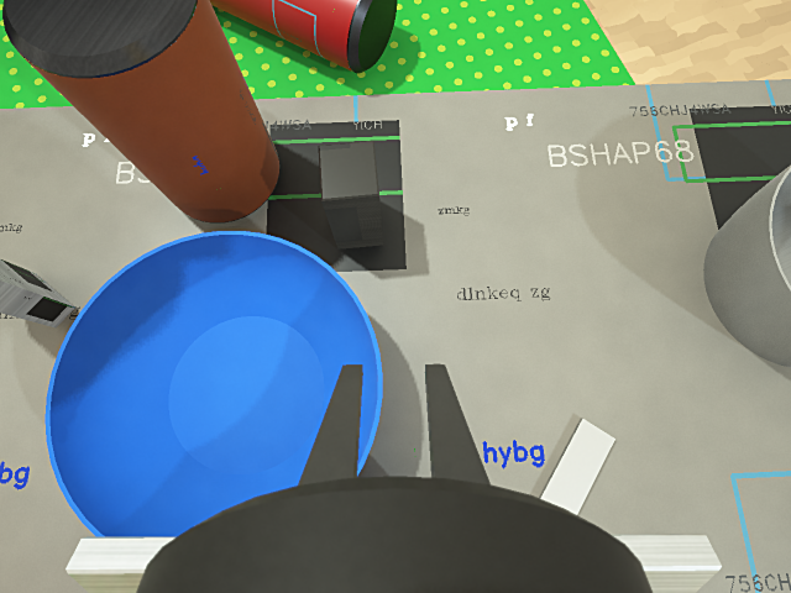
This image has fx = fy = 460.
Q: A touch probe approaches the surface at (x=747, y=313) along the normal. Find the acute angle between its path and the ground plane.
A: Approx. 8°.
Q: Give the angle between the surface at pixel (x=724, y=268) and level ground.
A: Approx. 81°.
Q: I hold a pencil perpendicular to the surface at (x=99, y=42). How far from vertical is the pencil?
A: Approx. 0°.
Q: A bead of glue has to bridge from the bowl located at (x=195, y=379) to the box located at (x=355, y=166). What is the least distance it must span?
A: Approx. 0.8 inches.
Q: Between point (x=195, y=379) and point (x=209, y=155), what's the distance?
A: Approx. 4.4 inches.
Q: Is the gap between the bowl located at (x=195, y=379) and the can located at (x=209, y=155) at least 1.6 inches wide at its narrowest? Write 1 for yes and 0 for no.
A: 0
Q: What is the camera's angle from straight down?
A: Approx. 15°.
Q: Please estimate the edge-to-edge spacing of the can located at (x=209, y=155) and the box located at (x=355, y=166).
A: Approx. 1.4 inches.
